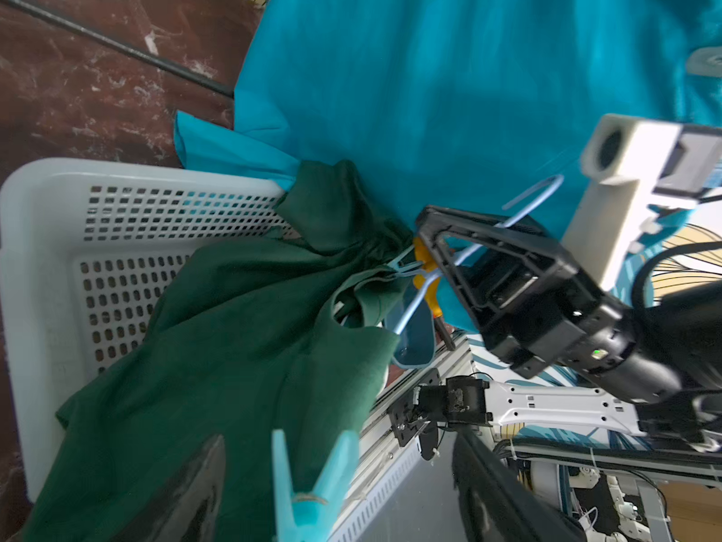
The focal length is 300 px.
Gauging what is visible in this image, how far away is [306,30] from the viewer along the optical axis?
34.7cm

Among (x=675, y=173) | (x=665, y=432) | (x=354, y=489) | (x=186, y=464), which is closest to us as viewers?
(x=186, y=464)

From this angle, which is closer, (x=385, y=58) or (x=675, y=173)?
(x=675, y=173)

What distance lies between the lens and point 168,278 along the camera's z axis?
1.064ft

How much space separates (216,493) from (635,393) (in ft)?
0.87

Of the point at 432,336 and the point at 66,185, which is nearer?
the point at 66,185

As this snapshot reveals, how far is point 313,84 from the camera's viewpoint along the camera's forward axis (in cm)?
37.5

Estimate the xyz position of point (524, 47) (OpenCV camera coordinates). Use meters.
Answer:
(0.119, -0.154, 0.231)

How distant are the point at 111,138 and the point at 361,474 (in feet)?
1.78

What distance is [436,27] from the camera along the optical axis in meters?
0.27

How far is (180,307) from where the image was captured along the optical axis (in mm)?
285

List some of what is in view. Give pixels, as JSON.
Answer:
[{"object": "pale wire hanger", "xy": [536, 197]}, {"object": "light blue clothespin", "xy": [303, 517]}, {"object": "orange-yellow clothespin", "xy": [432, 295]}]

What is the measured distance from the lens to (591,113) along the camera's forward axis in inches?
8.60

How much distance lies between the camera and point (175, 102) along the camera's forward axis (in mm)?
380

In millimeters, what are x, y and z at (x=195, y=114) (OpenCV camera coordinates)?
(-227, -200, 399)

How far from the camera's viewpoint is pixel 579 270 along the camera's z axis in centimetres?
19.0

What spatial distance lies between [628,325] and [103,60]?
54.5 cm

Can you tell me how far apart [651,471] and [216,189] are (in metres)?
0.95
